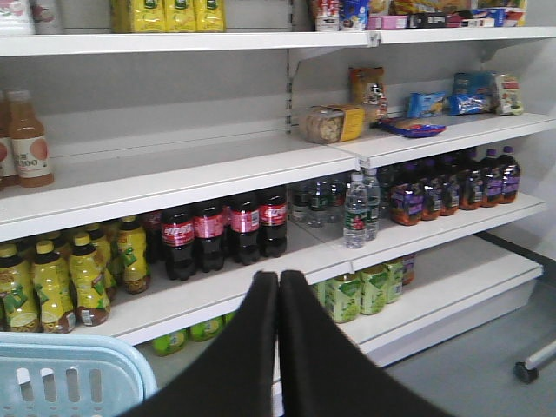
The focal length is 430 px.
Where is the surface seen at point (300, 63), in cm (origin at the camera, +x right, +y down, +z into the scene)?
(7.3, -39.9, 130.2)

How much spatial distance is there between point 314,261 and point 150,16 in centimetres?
72.5

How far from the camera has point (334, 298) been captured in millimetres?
1294

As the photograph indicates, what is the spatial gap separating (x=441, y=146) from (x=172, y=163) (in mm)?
732

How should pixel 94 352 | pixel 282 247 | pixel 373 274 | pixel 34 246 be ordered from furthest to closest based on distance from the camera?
pixel 373 274 → pixel 282 247 → pixel 34 246 → pixel 94 352

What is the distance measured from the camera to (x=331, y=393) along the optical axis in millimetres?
64

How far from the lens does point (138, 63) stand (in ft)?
3.541

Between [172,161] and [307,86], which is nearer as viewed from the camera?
[172,161]

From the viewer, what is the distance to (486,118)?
150.4 cm

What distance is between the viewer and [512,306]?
1655 millimetres

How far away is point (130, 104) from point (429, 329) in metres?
1.150

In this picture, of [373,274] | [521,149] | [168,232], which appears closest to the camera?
[168,232]

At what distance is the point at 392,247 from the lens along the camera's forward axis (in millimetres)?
1262

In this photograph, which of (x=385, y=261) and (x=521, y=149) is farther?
(x=521, y=149)

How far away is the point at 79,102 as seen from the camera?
1041mm

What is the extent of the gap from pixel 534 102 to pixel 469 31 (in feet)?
2.707

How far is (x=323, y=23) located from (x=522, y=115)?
965mm

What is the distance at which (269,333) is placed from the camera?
0.279ft

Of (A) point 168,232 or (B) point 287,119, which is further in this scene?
(B) point 287,119

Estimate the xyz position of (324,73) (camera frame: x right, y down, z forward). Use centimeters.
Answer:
(15.3, -38.5, 135.7)

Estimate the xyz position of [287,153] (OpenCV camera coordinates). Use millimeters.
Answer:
(31, -111, 1123)

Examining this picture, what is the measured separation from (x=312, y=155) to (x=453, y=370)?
850 mm

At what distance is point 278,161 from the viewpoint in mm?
1066
